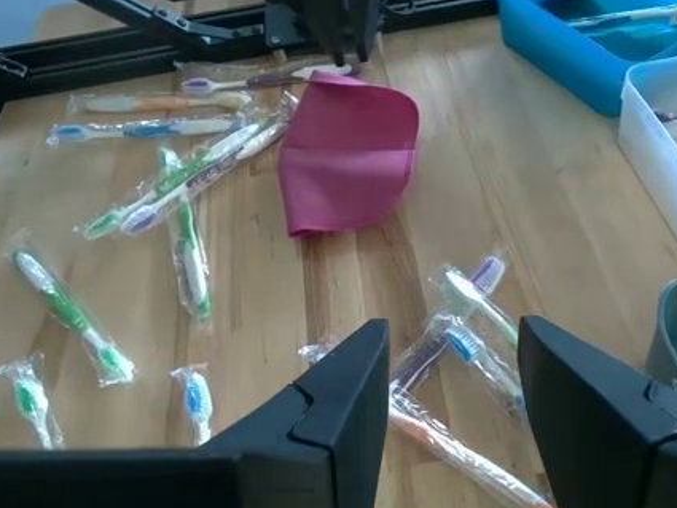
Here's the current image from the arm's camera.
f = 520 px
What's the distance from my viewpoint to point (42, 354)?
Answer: 0.416 meters.
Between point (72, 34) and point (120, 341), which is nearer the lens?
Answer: Point (120, 341).
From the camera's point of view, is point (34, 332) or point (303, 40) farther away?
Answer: Point (303, 40).
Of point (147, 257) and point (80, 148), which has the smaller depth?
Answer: Point (147, 257).
